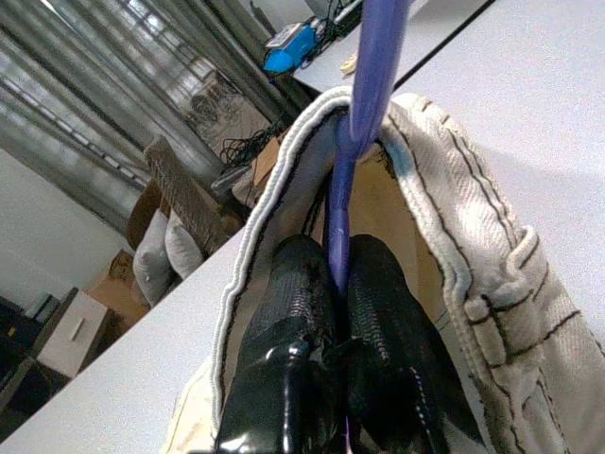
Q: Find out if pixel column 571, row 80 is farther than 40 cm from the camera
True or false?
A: False
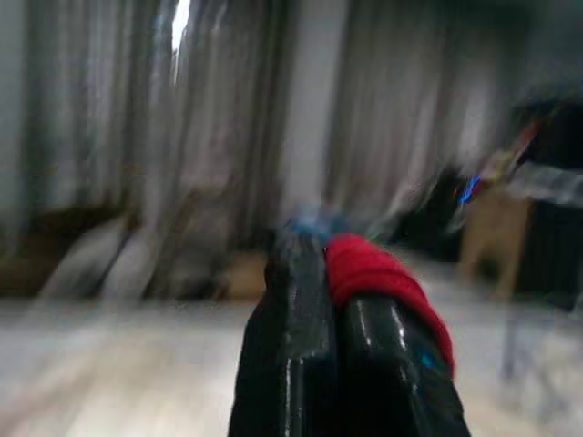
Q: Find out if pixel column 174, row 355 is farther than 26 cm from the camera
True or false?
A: True
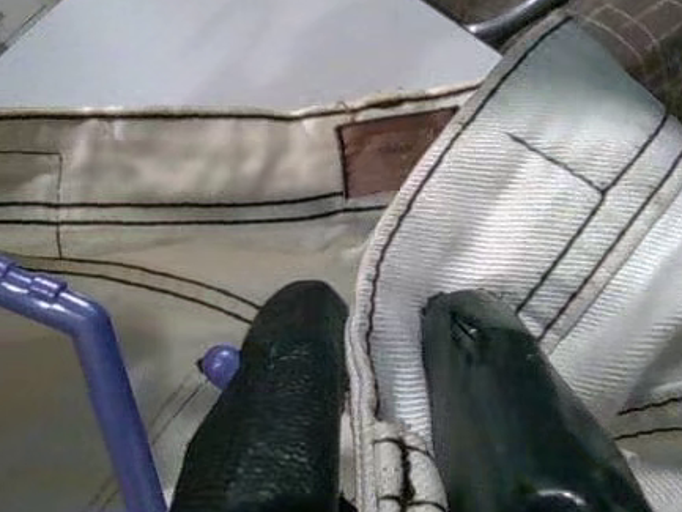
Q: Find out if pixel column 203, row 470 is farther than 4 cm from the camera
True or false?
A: True
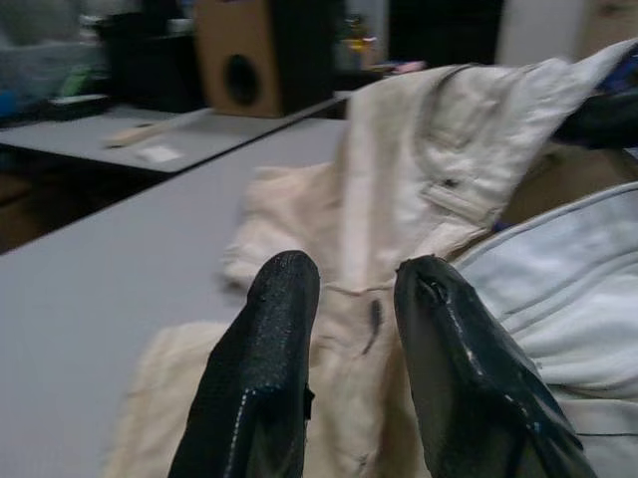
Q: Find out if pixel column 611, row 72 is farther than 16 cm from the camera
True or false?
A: True
